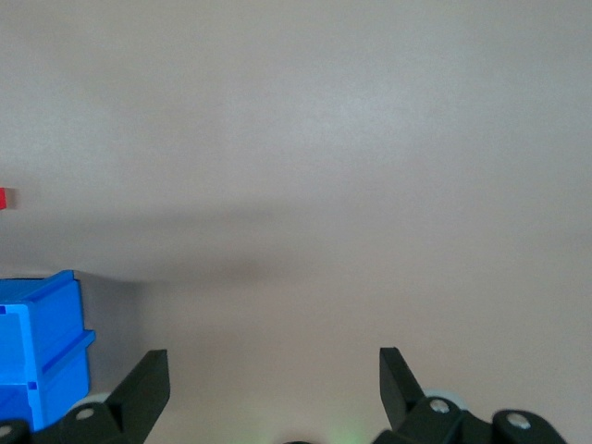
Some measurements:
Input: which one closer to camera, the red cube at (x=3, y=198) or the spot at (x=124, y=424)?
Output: spot at (x=124, y=424)
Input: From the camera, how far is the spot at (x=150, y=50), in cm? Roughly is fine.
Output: 56
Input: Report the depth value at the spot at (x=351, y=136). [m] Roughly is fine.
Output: 0.59
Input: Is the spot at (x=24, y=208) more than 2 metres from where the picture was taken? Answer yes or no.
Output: no
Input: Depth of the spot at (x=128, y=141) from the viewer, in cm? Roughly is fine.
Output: 59
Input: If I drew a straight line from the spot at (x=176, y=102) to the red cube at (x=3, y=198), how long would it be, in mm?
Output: 342
